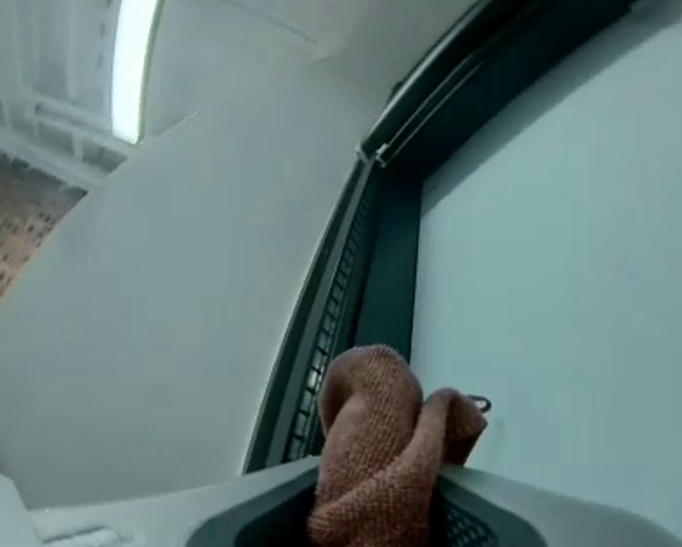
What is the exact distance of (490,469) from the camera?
102 millimetres

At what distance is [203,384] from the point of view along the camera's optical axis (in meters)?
0.210

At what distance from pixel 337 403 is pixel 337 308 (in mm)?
111

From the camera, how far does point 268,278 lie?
0.301 meters

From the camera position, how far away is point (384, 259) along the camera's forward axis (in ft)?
0.884

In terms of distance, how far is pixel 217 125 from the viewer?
412 millimetres

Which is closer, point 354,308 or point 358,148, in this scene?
point 354,308

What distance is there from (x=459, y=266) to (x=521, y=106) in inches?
9.35

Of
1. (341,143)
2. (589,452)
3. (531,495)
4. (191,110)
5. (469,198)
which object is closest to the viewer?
(531,495)

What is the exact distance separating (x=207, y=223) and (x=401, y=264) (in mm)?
232

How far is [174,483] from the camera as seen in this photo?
153mm

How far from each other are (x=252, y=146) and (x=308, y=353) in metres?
0.382

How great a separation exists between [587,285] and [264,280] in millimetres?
290

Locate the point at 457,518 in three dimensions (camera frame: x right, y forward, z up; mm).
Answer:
(32, 49, -67)

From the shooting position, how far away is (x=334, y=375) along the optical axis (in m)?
0.095

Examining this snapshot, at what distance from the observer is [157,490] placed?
14.4 cm

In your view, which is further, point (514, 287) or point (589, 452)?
point (514, 287)

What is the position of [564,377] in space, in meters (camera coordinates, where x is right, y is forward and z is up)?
(0.111, 0.096, -0.048)

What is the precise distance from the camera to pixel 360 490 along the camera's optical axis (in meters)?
0.060

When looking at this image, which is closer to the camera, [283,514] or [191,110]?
[283,514]

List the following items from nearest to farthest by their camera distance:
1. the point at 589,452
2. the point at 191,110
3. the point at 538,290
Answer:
the point at 589,452, the point at 538,290, the point at 191,110

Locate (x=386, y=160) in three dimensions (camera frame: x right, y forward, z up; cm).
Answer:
(6.1, 36.4, 16.1)

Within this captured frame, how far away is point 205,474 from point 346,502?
0.609ft
